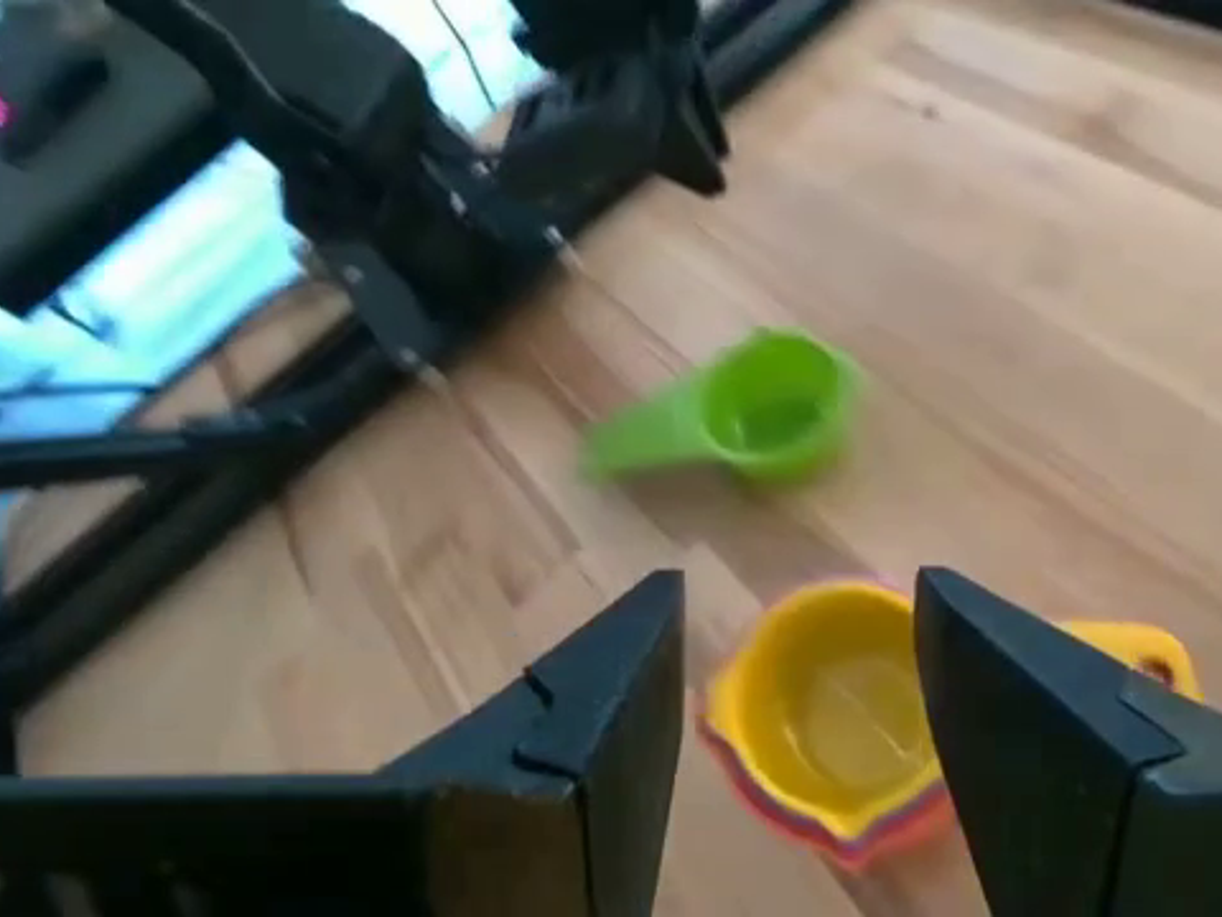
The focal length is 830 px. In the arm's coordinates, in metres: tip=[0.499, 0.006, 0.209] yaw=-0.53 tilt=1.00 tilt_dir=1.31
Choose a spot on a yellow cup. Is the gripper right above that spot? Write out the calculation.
Yellow cup: at (843, 694)
Going straight down, the gripper lands at: (1009, 846)
Gap right in the picture: about -0.043 m
Gap up in the picture: about 0.046 m
Picture right, in the arm's axes = (cos(yaw), sin(yaw)) = (cos(-0.53), sin(-0.53)) = (0.863, -0.506)
Picture up, in the arm's axes = (-sin(yaw), cos(yaw)) = (0.506, 0.863)
Move = gap right * picture right + gap up * picture up = -0.043 * (0.863, -0.506) + 0.046 * (0.506, 0.863) = (-0.014, 0.061) m
New position = tip + move = (0.499, 0.006) + (-0.014, 0.061) = (0.485, 0.067) m
Length of the move = sqrt((-0.014)^2 + 0.061^2) = 0.063 m
Lined up (within 0.02 m)? 0.063 >= 0.02, so no
